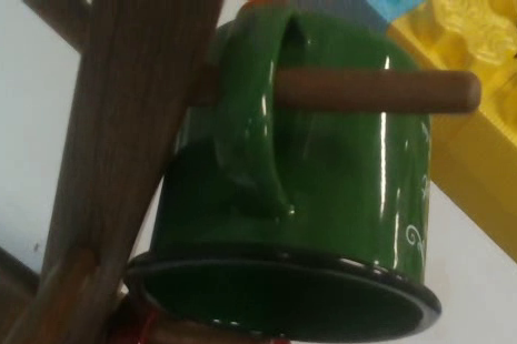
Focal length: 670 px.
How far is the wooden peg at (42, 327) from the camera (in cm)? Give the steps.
Actual size: about 1.1 cm
Opposite edges: (23, 314), (61, 340)
Size in the image = sqrt((61 - 23)^2 + (340 - 314)^2) = 46 px
Distance = focal length * actual size / size in the image = 670 * 1.1 / 46 = 16.0 cm
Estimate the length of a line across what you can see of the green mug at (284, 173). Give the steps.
Actual size: about 6.9 cm
Opposite edges: (178, 149), (427, 206)
Size in the image = sqrt((427 - 178)^2 + (206 - 149)^2) = 255 px
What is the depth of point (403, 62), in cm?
17.5
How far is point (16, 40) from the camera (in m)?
0.450
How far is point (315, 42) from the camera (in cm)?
16.3
